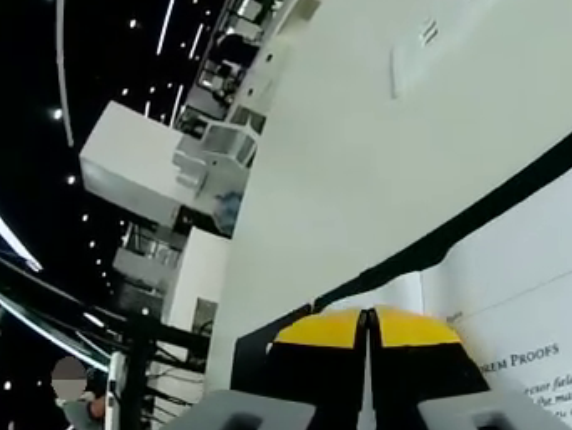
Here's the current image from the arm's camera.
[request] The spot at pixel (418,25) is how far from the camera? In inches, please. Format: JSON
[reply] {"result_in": 7.9}
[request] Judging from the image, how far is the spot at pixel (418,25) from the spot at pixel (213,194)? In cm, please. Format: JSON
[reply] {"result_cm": 406.2}
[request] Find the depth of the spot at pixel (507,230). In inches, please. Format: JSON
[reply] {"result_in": 3.2}
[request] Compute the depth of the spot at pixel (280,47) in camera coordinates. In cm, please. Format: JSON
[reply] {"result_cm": 224.6}
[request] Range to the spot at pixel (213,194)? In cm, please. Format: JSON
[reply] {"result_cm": 414.7}
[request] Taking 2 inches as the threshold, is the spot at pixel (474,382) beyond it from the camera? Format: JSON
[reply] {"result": true}
